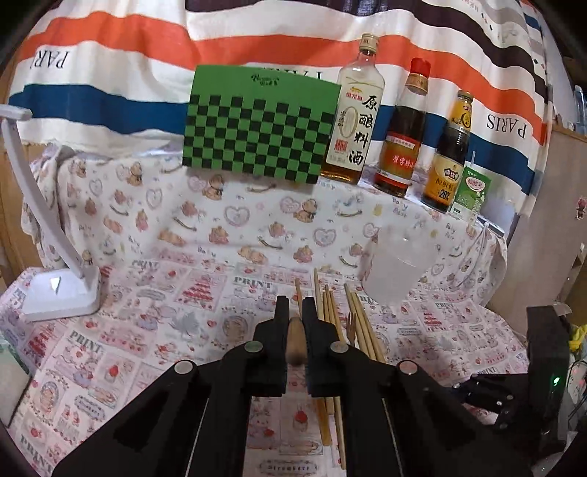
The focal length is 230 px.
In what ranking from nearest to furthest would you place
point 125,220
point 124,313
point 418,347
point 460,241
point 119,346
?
point 119,346, point 124,313, point 418,347, point 125,220, point 460,241

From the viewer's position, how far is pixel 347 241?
0.345m

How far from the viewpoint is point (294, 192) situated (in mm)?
296

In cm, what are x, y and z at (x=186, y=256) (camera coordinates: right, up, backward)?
(-16.5, -1.7, -32.3)

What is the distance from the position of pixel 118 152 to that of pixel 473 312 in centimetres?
68.4

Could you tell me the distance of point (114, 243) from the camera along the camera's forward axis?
0.309m

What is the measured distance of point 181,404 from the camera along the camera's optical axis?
0.148 ft

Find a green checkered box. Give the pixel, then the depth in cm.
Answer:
[257,125], 22.9 cm

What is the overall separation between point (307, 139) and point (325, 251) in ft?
0.571

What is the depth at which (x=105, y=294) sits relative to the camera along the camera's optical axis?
216 mm

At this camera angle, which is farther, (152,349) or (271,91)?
(271,91)

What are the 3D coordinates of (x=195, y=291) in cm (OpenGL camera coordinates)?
(-12.3, -5.9, -26.3)

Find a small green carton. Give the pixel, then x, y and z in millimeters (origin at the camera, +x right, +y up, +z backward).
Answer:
[471,195], at (365, 102, -342)

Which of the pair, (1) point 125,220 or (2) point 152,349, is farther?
(1) point 125,220

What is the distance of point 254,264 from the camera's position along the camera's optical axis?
0.347 metres

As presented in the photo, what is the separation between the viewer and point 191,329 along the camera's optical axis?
8.31 inches

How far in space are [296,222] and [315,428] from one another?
0.259 meters

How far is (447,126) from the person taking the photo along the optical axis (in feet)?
0.955

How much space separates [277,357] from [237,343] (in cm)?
15.8
